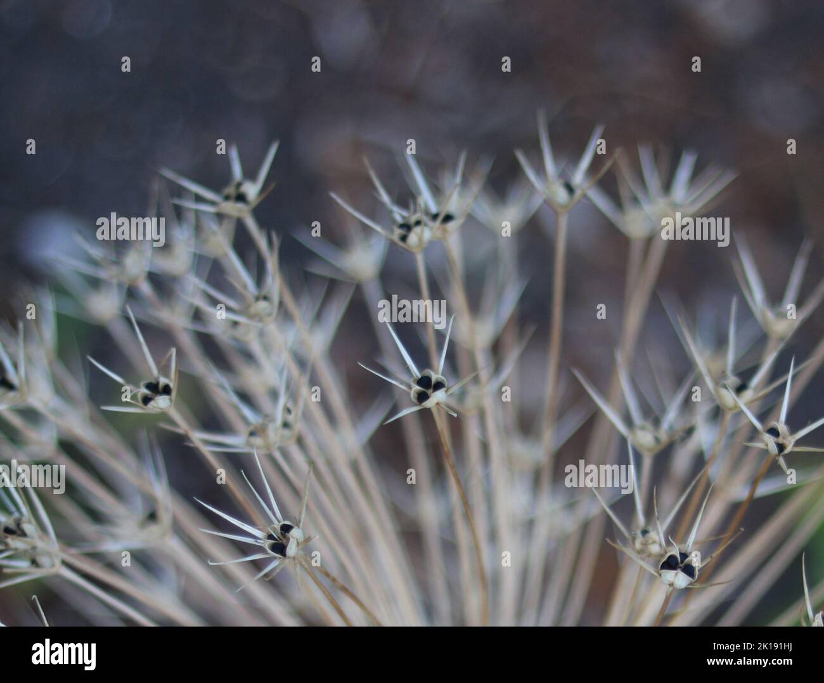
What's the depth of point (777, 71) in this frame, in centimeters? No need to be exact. The z-distance from the camera to point (777, 71) is 25 cm.
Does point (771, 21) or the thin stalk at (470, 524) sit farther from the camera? Ranking point (771, 21) and the thin stalk at (470, 524) by depth, the farther comes out as point (771, 21).
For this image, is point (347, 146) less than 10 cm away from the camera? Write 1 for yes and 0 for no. 0
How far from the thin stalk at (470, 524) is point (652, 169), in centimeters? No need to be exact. Taking depth into account, point (652, 169) and the thin stalk at (470, 524) are 11 cm apart.
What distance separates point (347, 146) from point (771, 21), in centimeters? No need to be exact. From point (347, 146) to point (771, 21) it is 11 cm.
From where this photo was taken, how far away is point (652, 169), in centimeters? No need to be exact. The estimated depth of point (652, 169) from the camera is 26 cm.
